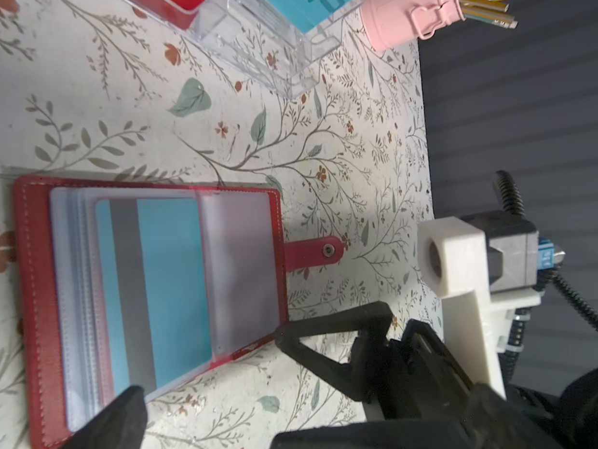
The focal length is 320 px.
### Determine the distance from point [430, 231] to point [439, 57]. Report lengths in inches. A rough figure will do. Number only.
26

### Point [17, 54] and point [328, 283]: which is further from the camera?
point [328, 283]

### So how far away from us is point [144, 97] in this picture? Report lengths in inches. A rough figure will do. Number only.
7

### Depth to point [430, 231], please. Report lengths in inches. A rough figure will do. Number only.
6

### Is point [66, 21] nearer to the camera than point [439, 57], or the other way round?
point [66, 21]

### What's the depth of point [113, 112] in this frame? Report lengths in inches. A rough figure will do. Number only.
6

